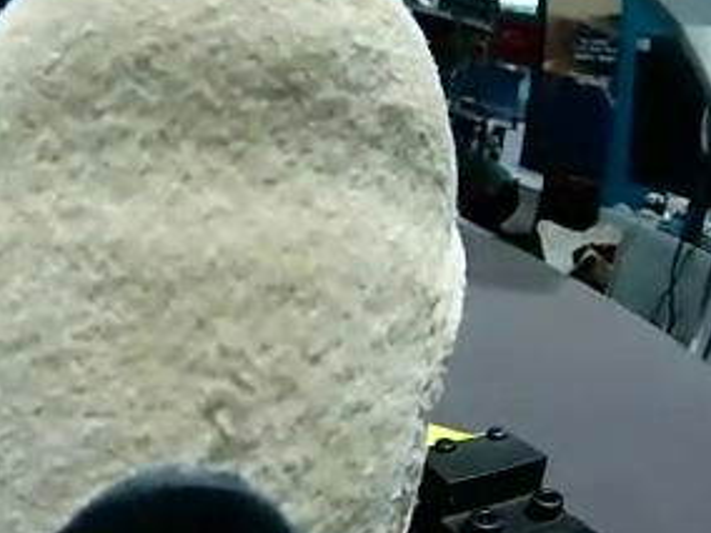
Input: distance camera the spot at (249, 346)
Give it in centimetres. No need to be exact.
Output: 5 centimetres
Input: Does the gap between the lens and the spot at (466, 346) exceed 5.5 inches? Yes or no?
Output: Yes
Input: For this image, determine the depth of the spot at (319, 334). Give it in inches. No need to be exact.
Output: 2 inches
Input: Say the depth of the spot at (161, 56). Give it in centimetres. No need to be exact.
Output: 4 centimetres
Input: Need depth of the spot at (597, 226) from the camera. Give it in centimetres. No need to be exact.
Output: 230 centimetres
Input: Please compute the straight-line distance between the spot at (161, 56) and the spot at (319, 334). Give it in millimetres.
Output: 30 millimetres
